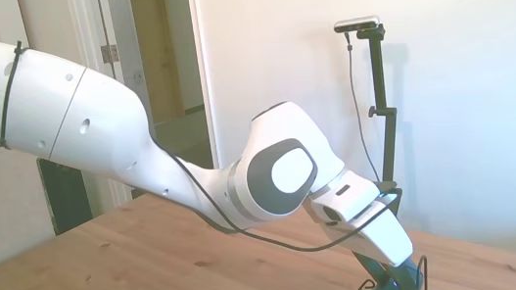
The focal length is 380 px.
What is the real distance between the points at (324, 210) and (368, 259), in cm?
15.0
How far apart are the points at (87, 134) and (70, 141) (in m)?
0.018
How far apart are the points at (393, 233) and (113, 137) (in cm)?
35.1
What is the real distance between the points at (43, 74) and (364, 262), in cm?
51.6
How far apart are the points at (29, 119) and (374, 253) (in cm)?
44.1
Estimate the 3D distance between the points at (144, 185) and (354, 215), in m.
0.273
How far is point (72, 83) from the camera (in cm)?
38.8
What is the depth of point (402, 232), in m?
0.477
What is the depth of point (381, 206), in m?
0.487
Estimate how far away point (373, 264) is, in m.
0.600
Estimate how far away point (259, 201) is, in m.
0.465
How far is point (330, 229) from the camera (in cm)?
62.2
